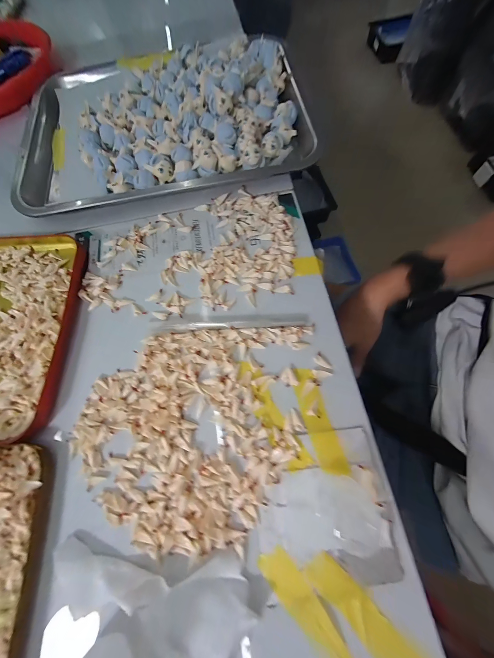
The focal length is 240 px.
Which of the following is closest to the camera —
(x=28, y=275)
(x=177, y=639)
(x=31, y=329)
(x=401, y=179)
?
(x=177, y=639)

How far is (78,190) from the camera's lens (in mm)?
276

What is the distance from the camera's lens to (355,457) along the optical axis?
0.180 m

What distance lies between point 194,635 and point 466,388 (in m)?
0.327

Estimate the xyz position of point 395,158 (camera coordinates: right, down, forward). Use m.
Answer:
(0.653, -0.753, 1.056)

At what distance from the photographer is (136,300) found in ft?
0.782

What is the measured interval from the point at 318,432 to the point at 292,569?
0.087 meters

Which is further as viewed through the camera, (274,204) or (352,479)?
(274,204)

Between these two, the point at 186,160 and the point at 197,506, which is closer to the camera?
the point at 197,506

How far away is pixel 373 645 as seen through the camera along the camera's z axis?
0.150m

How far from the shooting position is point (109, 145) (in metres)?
0.295

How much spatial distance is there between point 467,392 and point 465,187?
53.75 inches

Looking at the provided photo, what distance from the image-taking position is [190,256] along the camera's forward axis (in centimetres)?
24.8

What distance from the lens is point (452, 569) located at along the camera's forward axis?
0.986ft

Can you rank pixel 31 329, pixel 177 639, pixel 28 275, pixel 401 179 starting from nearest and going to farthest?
pixel 177 639 < pixel 31 329 < pixel 28 275 < pixel 401 179

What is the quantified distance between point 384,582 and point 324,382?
0.128 m

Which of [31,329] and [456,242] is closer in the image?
[31,329]

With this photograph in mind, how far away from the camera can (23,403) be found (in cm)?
20.7

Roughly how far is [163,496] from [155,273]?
19.6 cm

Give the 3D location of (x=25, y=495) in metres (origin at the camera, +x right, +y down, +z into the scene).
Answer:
(-0.161, 0.121, 0.176)

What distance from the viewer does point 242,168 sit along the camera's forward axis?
0.270 metres

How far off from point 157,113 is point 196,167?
0.107 metres

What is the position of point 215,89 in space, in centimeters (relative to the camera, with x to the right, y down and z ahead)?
(-3.5, -26.4, 26.2)
